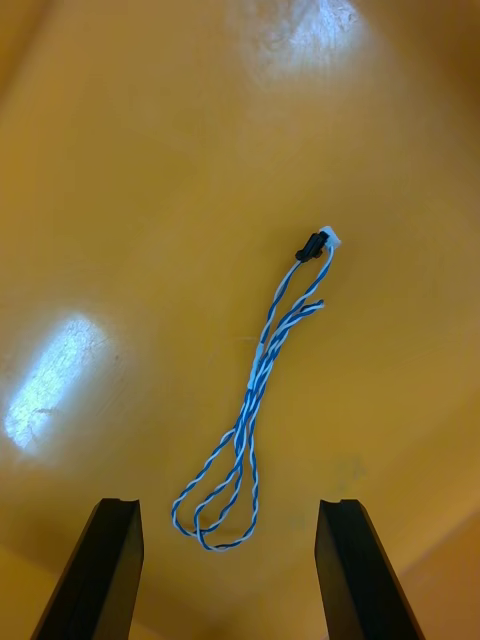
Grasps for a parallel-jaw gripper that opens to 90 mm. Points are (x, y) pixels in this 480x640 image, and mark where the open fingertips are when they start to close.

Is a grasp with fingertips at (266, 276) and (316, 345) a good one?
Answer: Yes

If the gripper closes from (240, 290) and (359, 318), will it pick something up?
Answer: Yes

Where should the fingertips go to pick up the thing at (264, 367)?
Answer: [[247, 315], [322, 340]]

